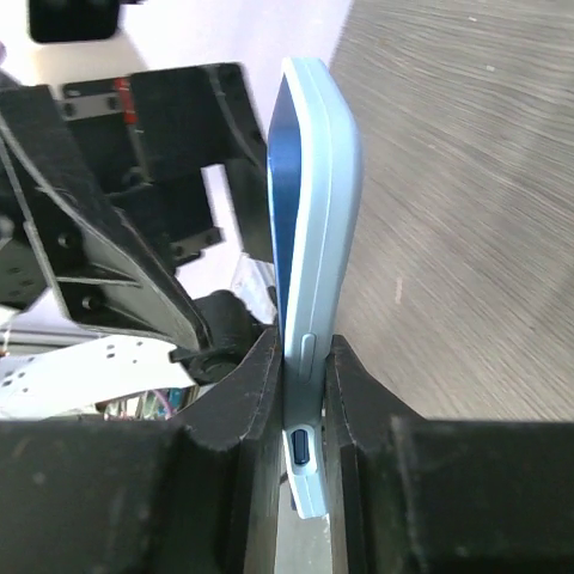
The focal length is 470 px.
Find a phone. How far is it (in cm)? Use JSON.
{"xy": [315, 142], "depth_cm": 9.5}
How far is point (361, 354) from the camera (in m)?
0.446
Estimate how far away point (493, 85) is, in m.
0.339
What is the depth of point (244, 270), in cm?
77.1
